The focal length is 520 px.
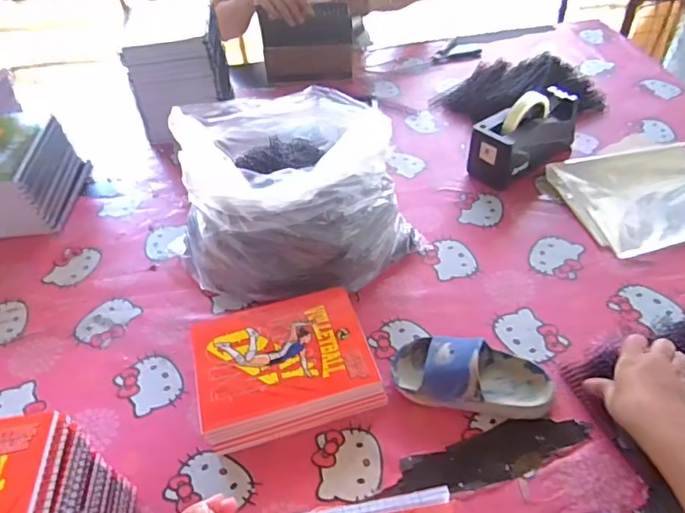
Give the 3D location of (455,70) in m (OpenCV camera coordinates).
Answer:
(0.257, -0.423, 1.182)

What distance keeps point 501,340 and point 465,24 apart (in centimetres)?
174.7

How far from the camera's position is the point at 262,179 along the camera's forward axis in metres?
0.592

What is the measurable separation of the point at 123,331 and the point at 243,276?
7.17 inches

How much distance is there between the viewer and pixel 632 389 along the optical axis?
51.2 centimetres

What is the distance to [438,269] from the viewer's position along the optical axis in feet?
2.450

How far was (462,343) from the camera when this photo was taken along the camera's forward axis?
1.940 feet

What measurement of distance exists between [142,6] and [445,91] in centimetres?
110.9

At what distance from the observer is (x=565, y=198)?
2.765 feet

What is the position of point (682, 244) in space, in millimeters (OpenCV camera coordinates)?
(481, -17, 745)

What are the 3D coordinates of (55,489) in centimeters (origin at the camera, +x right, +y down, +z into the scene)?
(-21.7, 17.7, 39.1)

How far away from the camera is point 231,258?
67.4 cm

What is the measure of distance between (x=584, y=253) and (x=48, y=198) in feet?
2.751

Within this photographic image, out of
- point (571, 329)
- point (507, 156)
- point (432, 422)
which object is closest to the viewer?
point (432, 422)

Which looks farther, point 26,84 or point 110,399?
point 26,84

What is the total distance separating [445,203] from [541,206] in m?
0.153

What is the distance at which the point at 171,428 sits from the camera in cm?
59.6

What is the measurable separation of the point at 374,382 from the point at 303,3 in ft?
2.732

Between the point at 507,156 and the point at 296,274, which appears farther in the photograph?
the point at 507,156

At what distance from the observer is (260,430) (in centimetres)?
55.8

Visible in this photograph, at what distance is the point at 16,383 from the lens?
0.652 m

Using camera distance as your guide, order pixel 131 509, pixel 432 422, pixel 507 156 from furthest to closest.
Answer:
pixel 507 156 > pixel 432 422 > pixel 131 509

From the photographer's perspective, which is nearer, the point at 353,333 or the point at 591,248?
the point at 353,333
